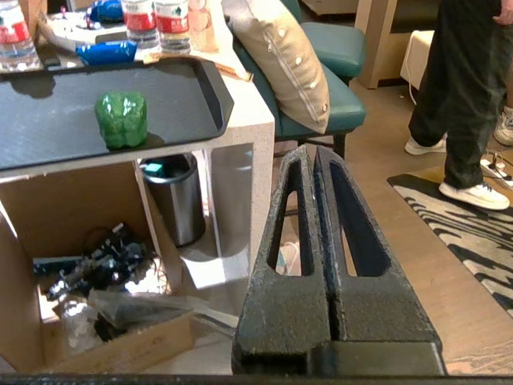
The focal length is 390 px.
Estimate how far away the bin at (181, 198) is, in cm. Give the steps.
Real span ~ 15.1 cm
Edges: (157, 204), (201, 195)
Span in the image = sqrt((201 - 157)**2 + (204 - 195)**2) = 45 px
Depth = focal length * real span / span in the image = 390 * 15.1 / 45 = 130.9 cm
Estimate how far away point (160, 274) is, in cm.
135.8
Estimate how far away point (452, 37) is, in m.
1.510
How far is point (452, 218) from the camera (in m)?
1.718
